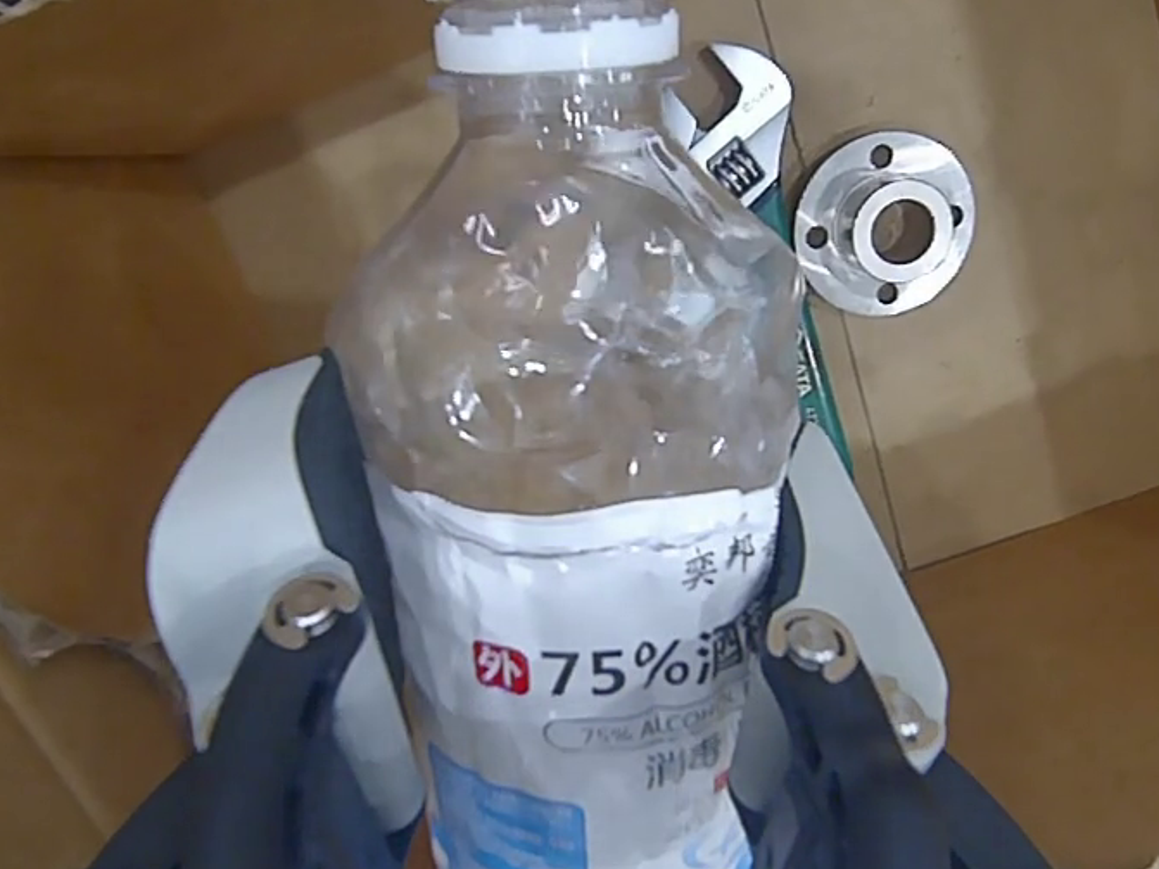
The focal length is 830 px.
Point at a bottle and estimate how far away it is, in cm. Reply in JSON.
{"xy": [570, 342], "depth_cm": 9.4}
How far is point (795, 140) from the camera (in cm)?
25.9
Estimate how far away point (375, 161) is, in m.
0.262
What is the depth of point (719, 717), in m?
0.116
